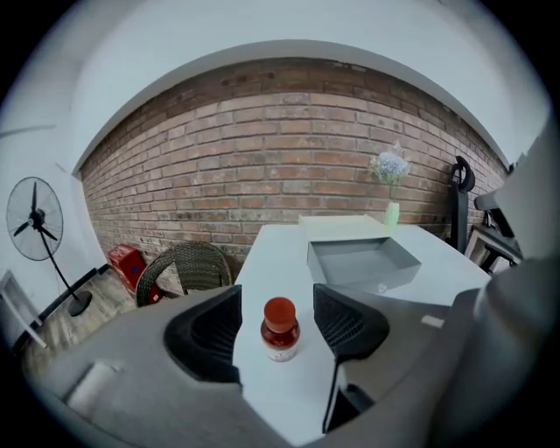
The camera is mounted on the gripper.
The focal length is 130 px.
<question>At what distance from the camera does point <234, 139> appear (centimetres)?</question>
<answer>approx. 46.7 cm</answer>
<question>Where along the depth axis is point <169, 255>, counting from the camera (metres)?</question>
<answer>approx. 0.554 m</answer>
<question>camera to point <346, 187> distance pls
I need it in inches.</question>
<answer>approx. 19.8 in</answer>
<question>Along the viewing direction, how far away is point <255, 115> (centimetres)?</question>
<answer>approx. 43.0 cm</answer>
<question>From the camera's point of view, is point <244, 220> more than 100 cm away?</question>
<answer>nope</answer>
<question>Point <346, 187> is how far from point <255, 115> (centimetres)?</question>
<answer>approx. 46.5 cm</answer>
